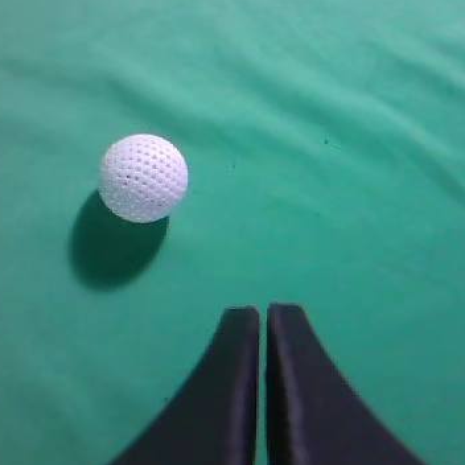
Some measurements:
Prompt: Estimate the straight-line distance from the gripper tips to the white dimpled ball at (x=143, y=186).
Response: 167 mm from the fingertips.

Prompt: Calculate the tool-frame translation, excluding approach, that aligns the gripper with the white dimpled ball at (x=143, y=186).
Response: Move the gripper 52 mm left and 27 mm down.

